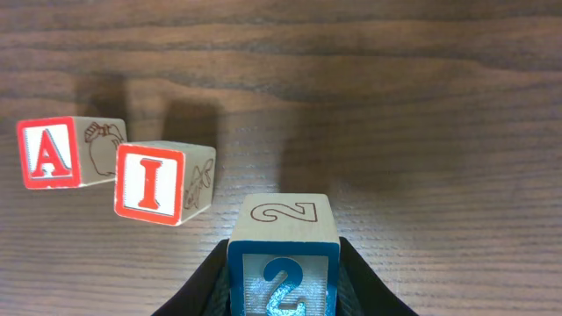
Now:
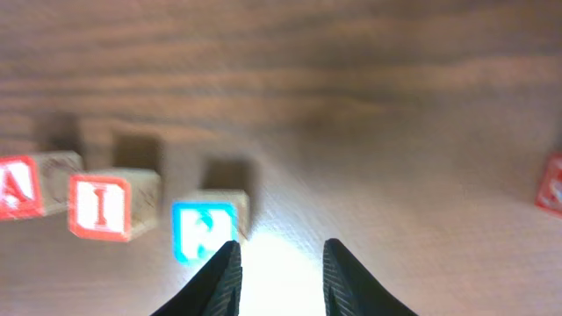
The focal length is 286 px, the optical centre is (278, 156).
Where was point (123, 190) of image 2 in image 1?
[178, 167]
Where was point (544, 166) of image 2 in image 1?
out of view
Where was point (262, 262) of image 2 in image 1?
hidden
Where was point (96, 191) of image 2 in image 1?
[147, 166]
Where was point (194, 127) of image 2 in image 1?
[262, 94]
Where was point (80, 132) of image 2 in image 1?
[126, 95]
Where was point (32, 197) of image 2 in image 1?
[70, 165]
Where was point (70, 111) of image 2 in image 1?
[117, 69]
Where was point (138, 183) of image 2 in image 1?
[194, 158]
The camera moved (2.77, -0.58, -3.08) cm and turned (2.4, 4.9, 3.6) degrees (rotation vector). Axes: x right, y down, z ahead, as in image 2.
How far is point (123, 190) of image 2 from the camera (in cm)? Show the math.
Match in image 1: (178, 167)
Lens distortion: small
Without the rotation = (178, 167) rotated by (-2.4, -4.9, -3.6) degrees = (151, 187)
Disparity in x = 151 - 123 = 28 px
Pixels from centre = 151 - 278 = -127 px
Depth = (focal length * move right - pixels from centre * move ahead) / disparity = (286 * 2.77 - (-127) * (-3.08)) / 28 = (792.22 - 391.16) / 28 = 401.06 / 28 = 14.3 cm
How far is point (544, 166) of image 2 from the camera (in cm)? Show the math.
Match in image 1: out of view, so can't triangulate
Estimated depth: about 14.5 cm
